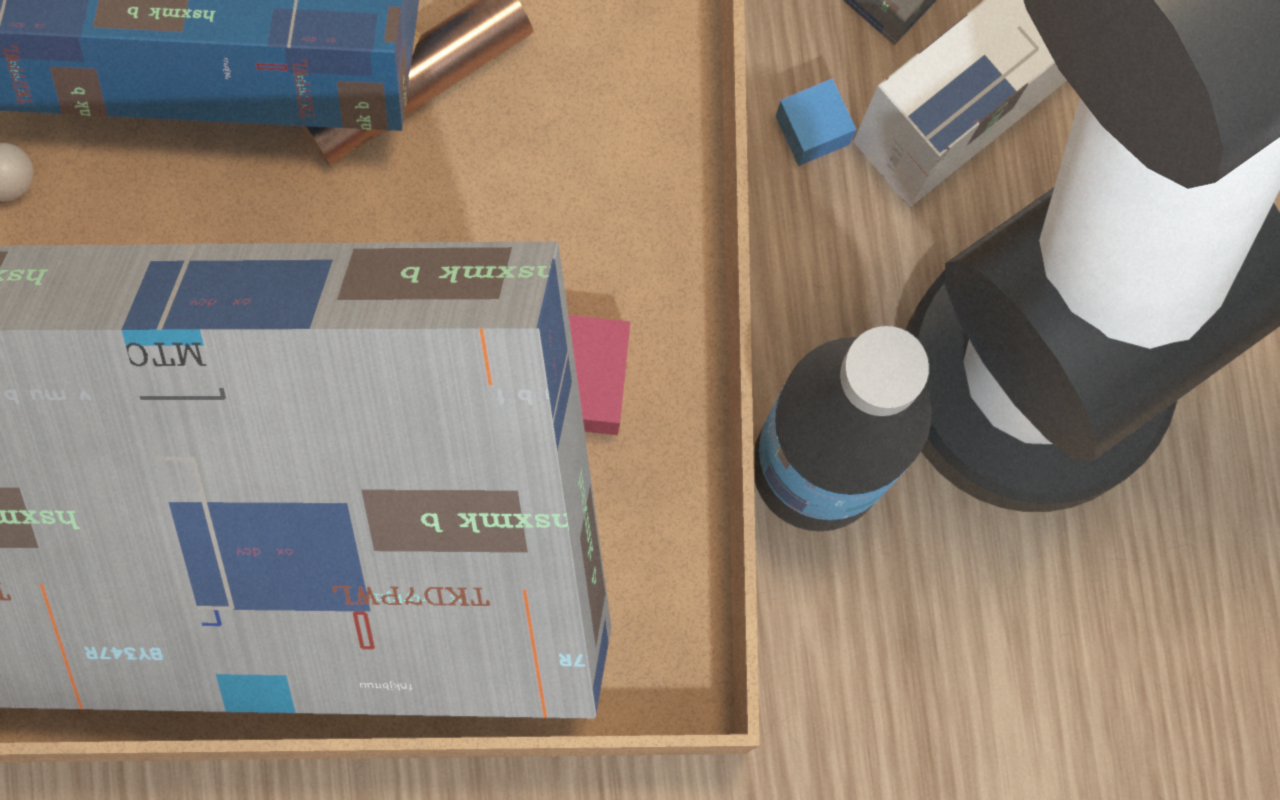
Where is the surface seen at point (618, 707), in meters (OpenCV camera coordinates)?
(-0.009, 0.134, 1.160)

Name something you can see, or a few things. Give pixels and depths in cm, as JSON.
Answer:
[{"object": "block", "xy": [815, 122], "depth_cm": 118.6}]

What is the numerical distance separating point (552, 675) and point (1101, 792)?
26.7 cm

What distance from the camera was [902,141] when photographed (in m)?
1.149

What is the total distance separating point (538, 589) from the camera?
3.374 ft

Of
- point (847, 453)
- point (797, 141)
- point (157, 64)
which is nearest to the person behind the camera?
point (847, 453)

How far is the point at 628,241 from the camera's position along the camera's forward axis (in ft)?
3.926

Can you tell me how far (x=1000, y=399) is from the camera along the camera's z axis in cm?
111.9

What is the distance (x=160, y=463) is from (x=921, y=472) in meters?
0.355

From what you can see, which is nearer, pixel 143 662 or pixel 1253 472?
pixel 143 662

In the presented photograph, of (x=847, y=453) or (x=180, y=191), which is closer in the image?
(x=847, y=453)

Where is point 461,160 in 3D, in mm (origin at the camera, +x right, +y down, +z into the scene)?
(-81, -108, 1200)

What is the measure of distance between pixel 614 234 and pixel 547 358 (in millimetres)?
242

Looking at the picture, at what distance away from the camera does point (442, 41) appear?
3.879 ft

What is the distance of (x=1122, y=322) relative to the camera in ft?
3.091

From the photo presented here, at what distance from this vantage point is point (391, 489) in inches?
39.51

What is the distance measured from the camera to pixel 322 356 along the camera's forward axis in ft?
3.167

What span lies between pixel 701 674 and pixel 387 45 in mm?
304
